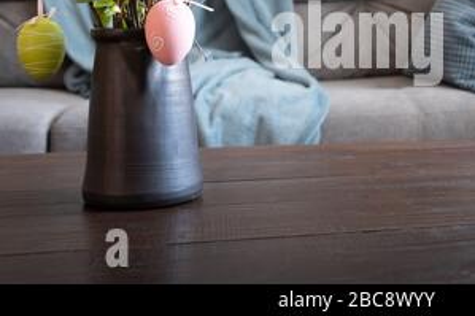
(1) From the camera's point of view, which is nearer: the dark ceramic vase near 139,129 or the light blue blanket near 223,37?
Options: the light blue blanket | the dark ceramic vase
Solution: the dark ceramic vase
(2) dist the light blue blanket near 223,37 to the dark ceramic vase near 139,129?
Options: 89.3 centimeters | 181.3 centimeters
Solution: 181.3 centimeters
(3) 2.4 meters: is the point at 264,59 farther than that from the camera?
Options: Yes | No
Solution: Yes
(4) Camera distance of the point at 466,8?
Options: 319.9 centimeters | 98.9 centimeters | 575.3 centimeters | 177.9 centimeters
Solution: 319.9 centimeters
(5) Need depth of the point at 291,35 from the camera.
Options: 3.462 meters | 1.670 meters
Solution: 3.462 meters
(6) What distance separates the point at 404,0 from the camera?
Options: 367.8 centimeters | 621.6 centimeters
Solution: 367.8 centimeters
